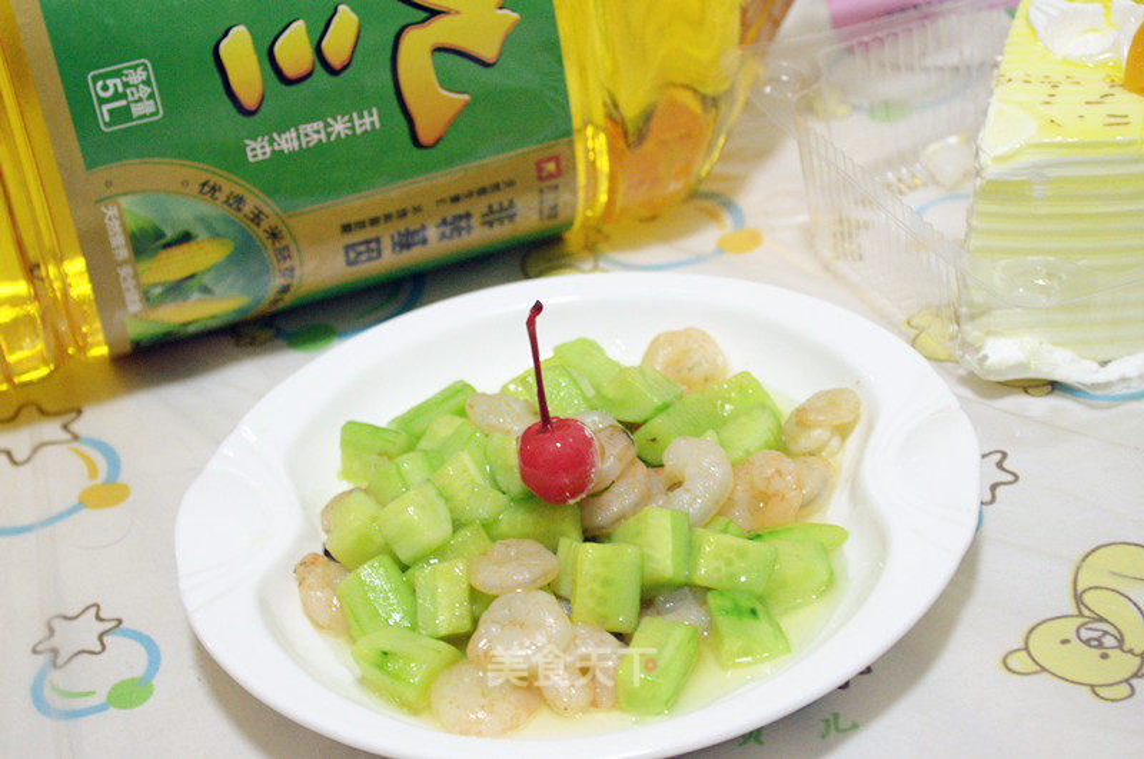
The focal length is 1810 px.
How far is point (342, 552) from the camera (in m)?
0.518
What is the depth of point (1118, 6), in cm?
63.3
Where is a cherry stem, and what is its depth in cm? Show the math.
Pixel: (538, 365)
Edge pixels: (532, 305), (545, 430)
Apparent size = √((545 − 532)² + (430 − 305)²) = 126 px
Physical size ≈ 3.4 cm
Distance from the camera = focal length × physical size / apparent size = 1810 × 3.4 / 126 = 48.8 cm
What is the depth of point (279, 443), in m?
0.557
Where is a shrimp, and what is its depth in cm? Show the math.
Pixel: (481, 702)
Edge pixels: (429, 693), (538, 708)
Apparent size = √((538 − 429)² + (708 − 693)²) = 110 px
Physical size ≈ 2.8 cm
Distance from the camera = focal length × physical size / apparent size = 1810 × 2.8 / 110 = 46.1 cm
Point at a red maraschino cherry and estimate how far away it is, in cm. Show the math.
Pixel: (555, 443)
Edge pixels: (532, 305), (565, 502)
Apparent size = √((565 − 532)² + (502 − 305)²) = 200 px
Physical size ≈ 5.4 cm
Distance from the camera = focal length × physical size / apparent size = 1810 × 5.4 / 200 = 48.9 cm
